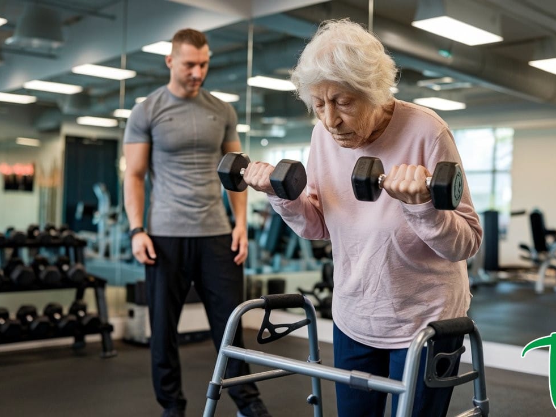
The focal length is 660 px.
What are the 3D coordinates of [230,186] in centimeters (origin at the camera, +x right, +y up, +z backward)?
(-10, 5, -139)

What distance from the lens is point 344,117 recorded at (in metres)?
1.21

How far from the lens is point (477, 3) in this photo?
379cm

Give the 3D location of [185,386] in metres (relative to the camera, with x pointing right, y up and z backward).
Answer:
(-0.45, -0.85, -3.15)

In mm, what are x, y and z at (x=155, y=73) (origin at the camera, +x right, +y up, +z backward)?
(-863, 945, -4597)

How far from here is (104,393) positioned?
301cm

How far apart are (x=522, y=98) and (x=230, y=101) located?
208 centimetres

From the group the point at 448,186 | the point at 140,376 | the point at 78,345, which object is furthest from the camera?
the point at 78,345

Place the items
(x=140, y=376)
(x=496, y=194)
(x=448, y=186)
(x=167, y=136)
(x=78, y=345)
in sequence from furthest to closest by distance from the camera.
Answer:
1. (x=496, y=194)
2. (x=78, y=345)
3. (x=140, y=376)
4. (x=167, y=136)
5. (x=448, y=186)

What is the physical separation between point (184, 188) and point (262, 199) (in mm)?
2836

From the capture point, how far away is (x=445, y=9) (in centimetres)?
388

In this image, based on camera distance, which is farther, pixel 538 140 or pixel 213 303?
pixel 538 140

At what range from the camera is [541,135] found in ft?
12.9

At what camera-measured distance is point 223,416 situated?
2653mm

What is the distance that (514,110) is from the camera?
3.90 meters

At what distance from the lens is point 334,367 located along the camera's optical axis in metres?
1.21

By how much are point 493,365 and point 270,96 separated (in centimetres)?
241

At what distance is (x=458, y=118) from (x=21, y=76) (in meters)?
2.70

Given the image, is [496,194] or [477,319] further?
[496,194]

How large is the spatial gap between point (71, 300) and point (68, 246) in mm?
549

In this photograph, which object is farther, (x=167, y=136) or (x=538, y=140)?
(x=538, y=140)

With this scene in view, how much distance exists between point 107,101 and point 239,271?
97.7 inches

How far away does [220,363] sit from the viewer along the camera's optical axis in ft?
4.52
